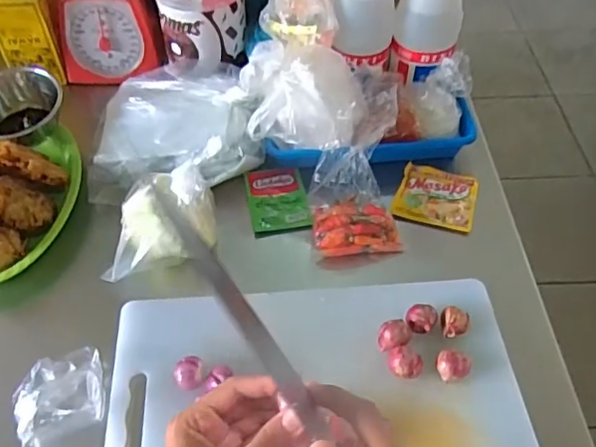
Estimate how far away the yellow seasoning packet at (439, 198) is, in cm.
63.0
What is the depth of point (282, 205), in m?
0.63
